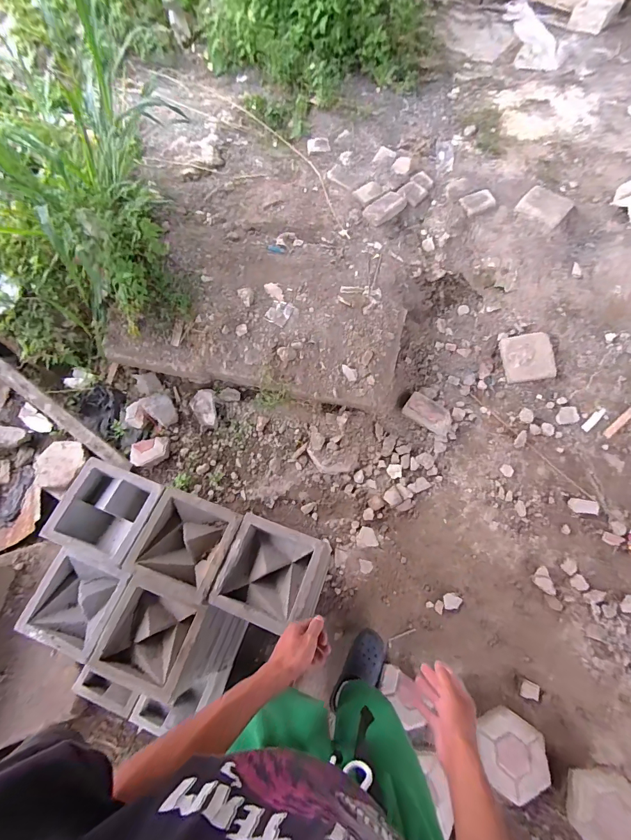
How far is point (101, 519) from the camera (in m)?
0.808
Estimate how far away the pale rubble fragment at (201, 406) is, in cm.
161.9
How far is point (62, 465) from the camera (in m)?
1.441
